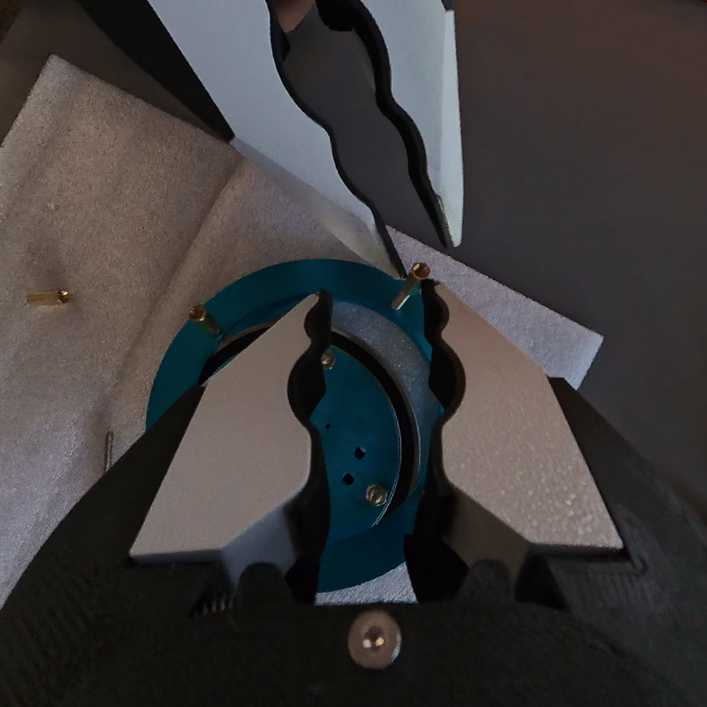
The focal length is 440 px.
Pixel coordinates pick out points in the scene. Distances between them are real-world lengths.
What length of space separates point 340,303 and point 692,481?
0.153 meters

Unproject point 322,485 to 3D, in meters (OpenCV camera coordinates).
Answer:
(-0.005, 0.023, 0.079)

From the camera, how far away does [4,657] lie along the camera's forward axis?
0.188ft

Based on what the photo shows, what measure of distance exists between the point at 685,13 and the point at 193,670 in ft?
0.859

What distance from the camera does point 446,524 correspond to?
7.4 centimetres

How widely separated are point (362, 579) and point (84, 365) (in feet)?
0.497

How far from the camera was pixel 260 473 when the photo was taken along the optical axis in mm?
77

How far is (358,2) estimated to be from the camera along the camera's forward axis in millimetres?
107

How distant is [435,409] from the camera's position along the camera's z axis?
6.47 inches

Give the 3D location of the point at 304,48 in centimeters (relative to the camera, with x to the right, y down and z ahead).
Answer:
(-2.1, -13.9, 19.6)

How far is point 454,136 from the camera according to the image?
126 millimetres

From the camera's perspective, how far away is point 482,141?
0.181 m

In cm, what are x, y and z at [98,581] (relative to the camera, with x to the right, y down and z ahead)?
(-3.4, 3.0, 6.4)

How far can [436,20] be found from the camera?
110 mm

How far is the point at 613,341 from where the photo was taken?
17.1 cm

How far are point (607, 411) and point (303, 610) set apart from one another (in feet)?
0.520
